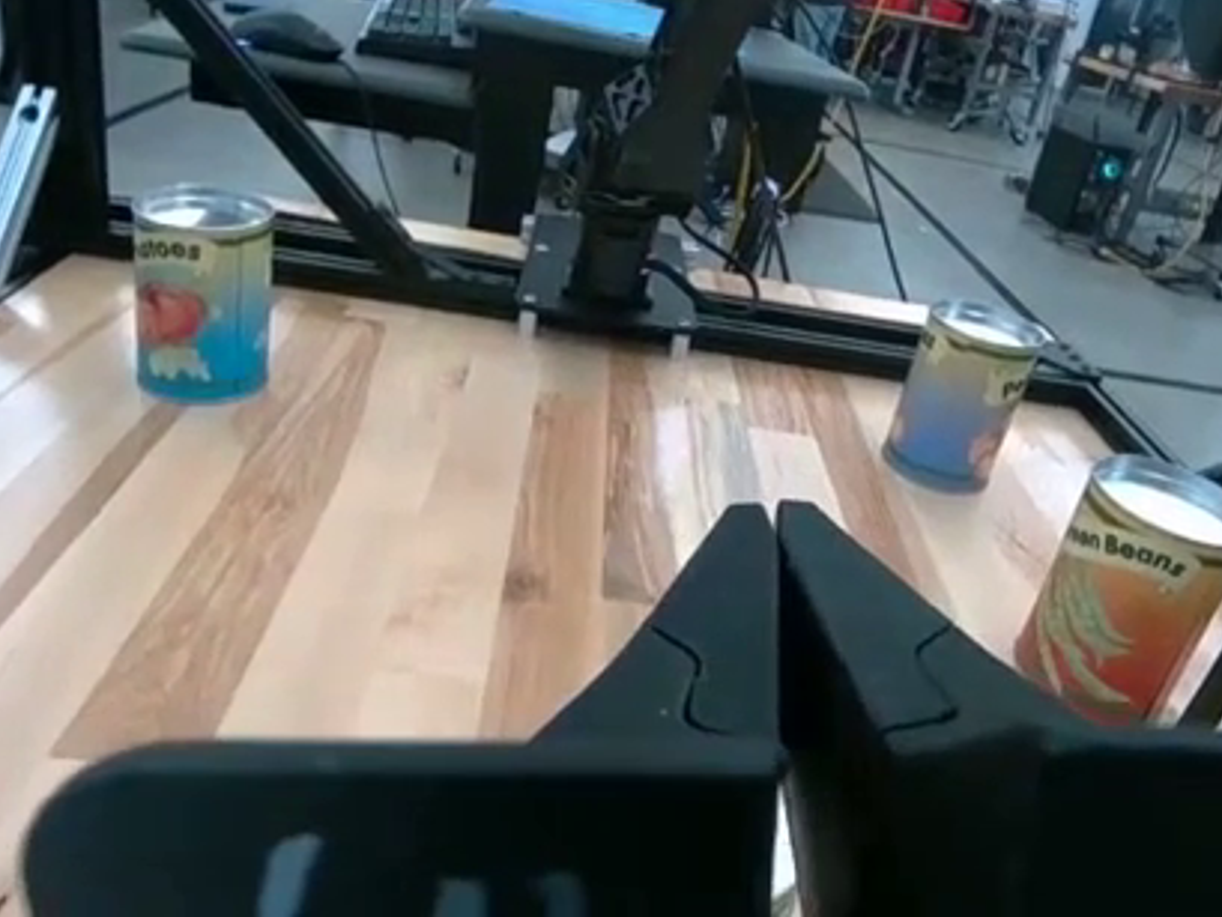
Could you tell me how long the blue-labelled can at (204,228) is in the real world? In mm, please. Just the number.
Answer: 114
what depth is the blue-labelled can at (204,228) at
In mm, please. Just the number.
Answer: 483
